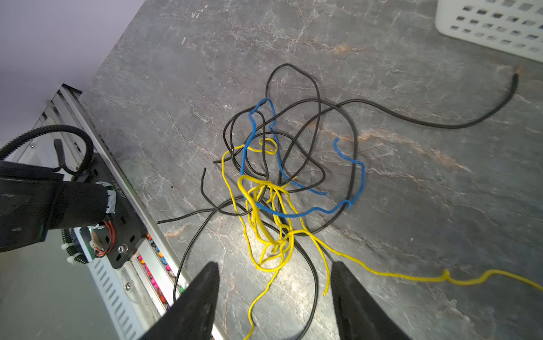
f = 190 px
1. I want to know how far the white basket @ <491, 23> is from the camera. [cm] A rough figure will do.
Somewhere near 16 cm.
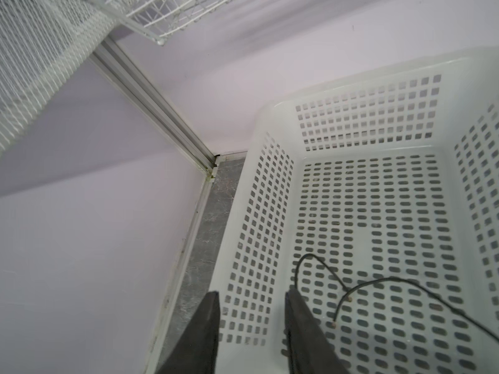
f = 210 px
2. I want to know how far the white basket @ <392, 175> is from the camera. [cm] A rough figure will do.
Somewhere near 28 cm.
